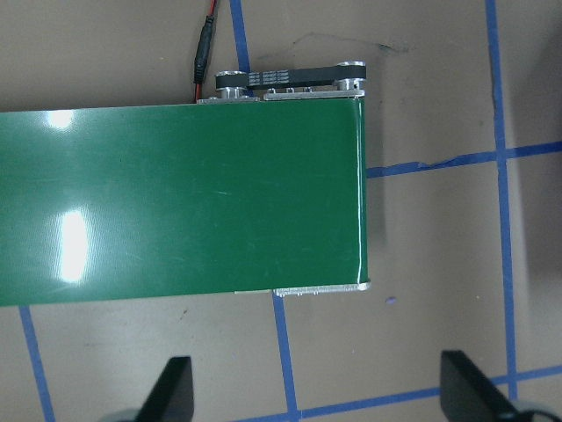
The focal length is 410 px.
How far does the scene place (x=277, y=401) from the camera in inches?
16.74

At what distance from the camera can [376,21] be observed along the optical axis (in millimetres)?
378

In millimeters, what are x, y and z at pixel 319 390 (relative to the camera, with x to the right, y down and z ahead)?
(34, 192, 426)

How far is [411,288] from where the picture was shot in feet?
1.37

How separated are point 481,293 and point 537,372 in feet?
0.38

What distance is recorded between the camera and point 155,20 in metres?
0.36

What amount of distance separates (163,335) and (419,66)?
363mm

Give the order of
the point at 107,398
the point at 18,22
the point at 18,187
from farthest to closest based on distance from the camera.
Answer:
the point at 107,398 → the point at 18,22 → the point at 18,187

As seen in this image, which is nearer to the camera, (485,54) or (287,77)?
(287,77)

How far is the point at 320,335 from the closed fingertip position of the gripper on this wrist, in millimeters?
269

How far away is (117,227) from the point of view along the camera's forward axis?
0.32 meters

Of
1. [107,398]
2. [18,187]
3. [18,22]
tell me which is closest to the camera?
[18,187]

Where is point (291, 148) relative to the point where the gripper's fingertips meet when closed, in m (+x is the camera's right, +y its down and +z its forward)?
(-0.007, -0.107, 0.159)

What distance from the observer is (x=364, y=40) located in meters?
0.38

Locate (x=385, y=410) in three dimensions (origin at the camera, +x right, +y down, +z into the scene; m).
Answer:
(0.107, 0.216, 0.435)

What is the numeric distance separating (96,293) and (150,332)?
0.10 meters

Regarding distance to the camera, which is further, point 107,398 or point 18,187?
point 107,398

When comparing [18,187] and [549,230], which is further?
[549,230]

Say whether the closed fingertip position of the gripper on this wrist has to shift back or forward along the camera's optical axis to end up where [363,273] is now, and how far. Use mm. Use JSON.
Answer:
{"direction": "forward", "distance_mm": 177}

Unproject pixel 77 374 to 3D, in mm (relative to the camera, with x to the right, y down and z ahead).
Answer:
(-210, 167, 406)

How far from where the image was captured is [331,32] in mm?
376

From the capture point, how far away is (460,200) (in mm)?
407

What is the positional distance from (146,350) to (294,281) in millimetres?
186

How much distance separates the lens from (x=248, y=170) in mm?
319

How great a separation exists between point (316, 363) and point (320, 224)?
175 millimetres

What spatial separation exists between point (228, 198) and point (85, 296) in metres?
0.14

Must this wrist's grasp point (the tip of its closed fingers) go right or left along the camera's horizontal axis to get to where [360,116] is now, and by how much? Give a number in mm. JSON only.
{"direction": "right", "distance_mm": 48}
